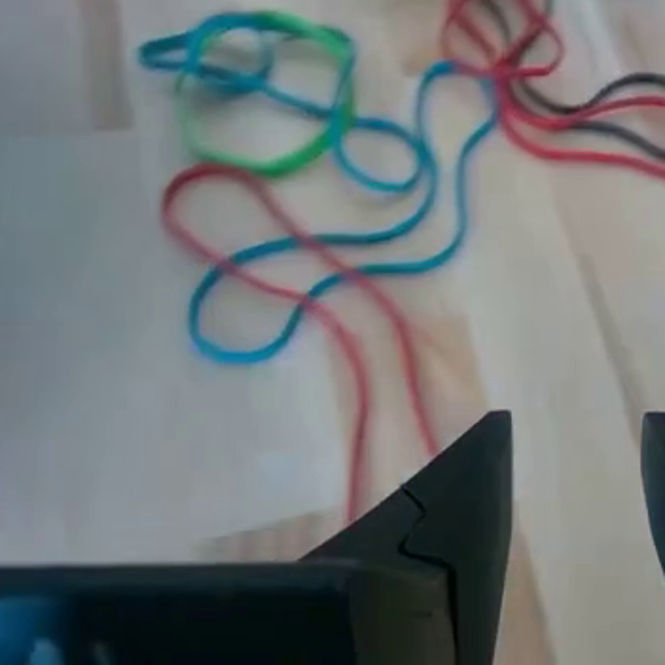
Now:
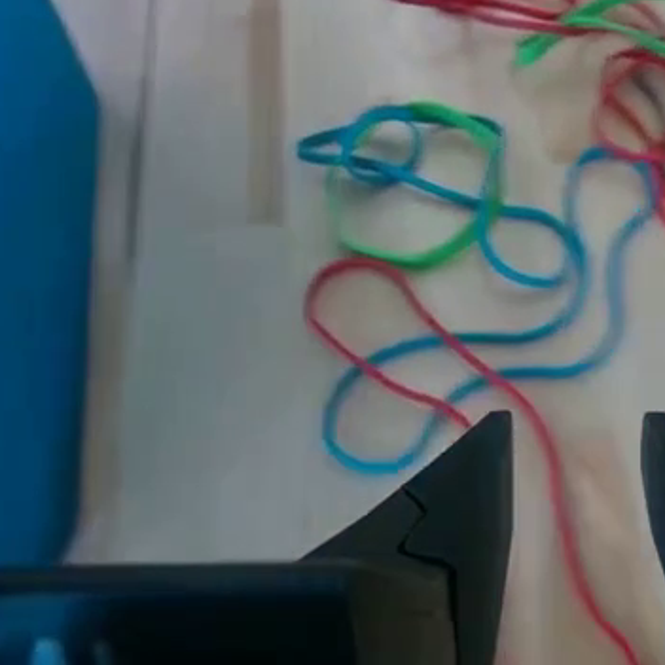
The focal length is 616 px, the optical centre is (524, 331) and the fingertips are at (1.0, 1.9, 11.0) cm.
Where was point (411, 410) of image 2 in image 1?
[273, 305]
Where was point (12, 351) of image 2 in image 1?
out of view
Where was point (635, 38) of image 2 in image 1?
out of view
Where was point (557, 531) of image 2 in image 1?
[415, 413]
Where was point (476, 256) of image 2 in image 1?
[330, 163]
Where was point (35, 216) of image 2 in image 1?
out of view
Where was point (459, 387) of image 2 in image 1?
[318, 283]
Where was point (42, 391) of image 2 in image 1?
out of view
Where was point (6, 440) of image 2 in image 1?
out of view
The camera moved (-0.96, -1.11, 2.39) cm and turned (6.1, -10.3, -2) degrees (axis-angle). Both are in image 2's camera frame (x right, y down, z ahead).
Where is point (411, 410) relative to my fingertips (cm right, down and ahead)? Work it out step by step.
In image 1: (273, 305)
Lens distortion: small
Without the rotation = (273, 305) rotated by (-6.1, 10.3, 2) degrees = (394, 364)
Disparity in y = 364 − 410 = -46 px
Pixels from centre = 364 − 331 = 33 px
Depth = (focal length × move down − pixels from centre × move ahead) ÷ disparity = (616 × (-1.11) − 33 × 2.39) ÷ (-46) = (-683.76 − 78.87) ÷ (-46) = -762.63 ÷ (-46) = 16.6 cm
Right of the camera = (x − centre x) × depth ÷ focal length = (411 − 524) × 16.6 ÷ 616 = -3.0 cm
Down from the camera = (y − centre y) × depth ÷ focal length = (410 − 331) × 16.6 ÷ 616 = 2.1 cm
From the fingertips = (right, down, depth) − fingertips = (-3.0, 2.1, 16.6) − (1.0, 1.9, 11.0) = (-4.0, 0.2, 5.6) cm
Between the fingers? no
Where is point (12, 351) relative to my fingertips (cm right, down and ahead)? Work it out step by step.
In image 1: out of view, so can't triangulate
Depth by eye ≈ 13.0 cm
Right of the camera ≈ -11.0 cm
Down from the camera ≈ 0.4 cm
From the fingertips = (right, down, depth) − fingertips = (-11.0, 0.4, 13.0) − (1.0, 1.9, 11.0) = (-12.0, -1.5, 2.0) cm
Between the fingers? no
